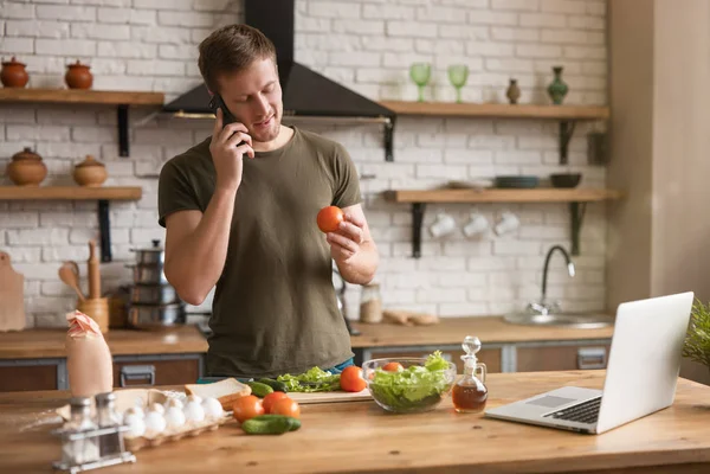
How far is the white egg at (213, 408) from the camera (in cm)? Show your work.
Edge pixels: (209, 397), (217, 418)
Actual size ≈ 4.8 cm
Size in the image = √((217 − 209)² + (418 − 397)²) = 22 px
Focal length ≈ 870 px
Depth = focal length × actual size ÷ size in the image = 870 × 4.8 ÷ 22 = 189.8 cm
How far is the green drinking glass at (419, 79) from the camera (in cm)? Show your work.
Edge pixels: (420, 62), (420, 101)
Actual size ≈ 19.2 cm
Size in the image = 101 − 62 = 39 px
Depth = focal length × actual size ÷ size in the image = 870 × 19.2 ÷ 39 = 428.3 cm
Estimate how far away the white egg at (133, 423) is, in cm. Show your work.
Edge pixels: (135, 407), (135, 437)
Actual size ≈ 5.6 cm
Size in the image = 437 − 407 = 30 px
Depth = focal length × actual size ÷ size in the image = 870 × 5.6 ÷ 30 = 162.4 cm
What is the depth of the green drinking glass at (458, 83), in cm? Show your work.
Edge pixels: (457, 64), (459, 102)
Actual size ≈ 19.1 cm
Size in the image = √((459 − 457)² + (102 − 64)²) = 38 px
Depth = focal length × actual size ÷ size in the image = 870 × 19.1 ÷ 38 = 437.3 cm
